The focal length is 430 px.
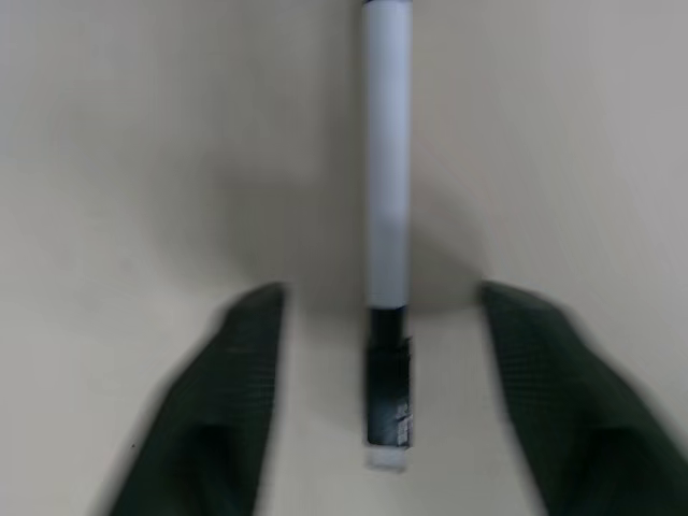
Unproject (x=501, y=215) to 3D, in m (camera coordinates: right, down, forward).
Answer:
(0.034, -0.010, 0.093)

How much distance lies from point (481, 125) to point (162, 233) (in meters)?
0.077

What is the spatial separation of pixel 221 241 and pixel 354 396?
0.049 metres

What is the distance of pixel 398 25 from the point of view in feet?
0.272

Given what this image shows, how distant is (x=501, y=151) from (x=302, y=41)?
0.047 metres

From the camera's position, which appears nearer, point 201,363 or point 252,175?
point 201,363

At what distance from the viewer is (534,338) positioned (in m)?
0.077

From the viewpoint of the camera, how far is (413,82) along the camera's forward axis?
0.087 meters

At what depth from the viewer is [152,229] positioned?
0.335 ft

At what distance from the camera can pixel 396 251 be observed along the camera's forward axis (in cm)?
9.5

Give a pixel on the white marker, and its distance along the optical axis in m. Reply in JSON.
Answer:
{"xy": [385, 194], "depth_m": 0.092}

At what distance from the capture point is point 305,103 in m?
0.091

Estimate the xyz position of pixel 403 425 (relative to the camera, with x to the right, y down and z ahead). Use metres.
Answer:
(0.013, 0.038, 0.097)

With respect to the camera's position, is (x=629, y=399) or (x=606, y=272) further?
(x=606, y=272)

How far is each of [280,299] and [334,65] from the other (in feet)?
0.165

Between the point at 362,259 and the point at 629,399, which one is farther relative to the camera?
the point at 362,259

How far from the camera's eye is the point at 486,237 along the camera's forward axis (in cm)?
9.4

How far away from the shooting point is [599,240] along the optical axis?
9.2cm
